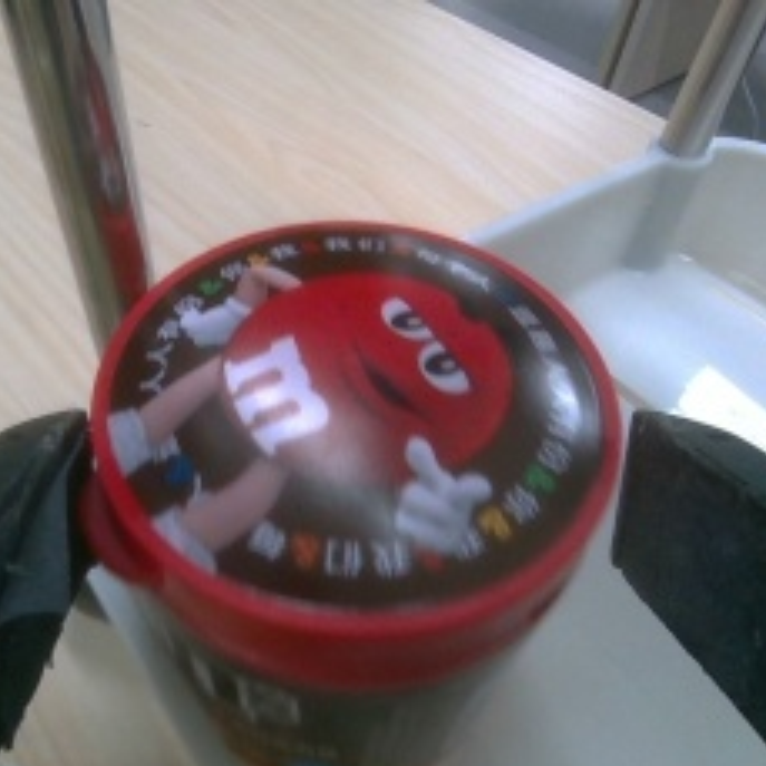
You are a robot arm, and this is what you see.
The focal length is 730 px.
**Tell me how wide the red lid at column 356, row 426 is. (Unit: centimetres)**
5.8 centimetres

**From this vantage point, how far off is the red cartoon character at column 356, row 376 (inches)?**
3.4 inches

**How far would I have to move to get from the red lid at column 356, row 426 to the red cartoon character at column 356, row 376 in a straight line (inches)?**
0.3 inches

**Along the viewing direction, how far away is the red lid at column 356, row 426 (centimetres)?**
8.2 centimetres

